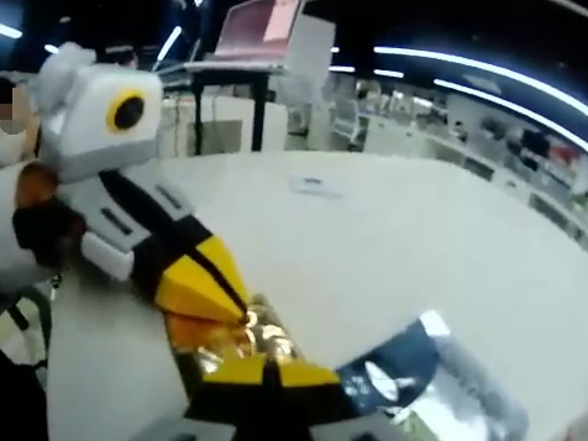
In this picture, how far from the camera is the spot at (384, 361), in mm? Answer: Roughly 124 mm from the viewpoint.
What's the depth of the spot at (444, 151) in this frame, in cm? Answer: The depth is 244.0 cm.
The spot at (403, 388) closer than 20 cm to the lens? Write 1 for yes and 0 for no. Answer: 1
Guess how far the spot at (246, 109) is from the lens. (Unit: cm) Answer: It's about 184.5 cm away.
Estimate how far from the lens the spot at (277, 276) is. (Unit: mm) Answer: It's 185 mm away.
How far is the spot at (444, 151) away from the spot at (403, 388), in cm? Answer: The distance is about 295.5 cm.
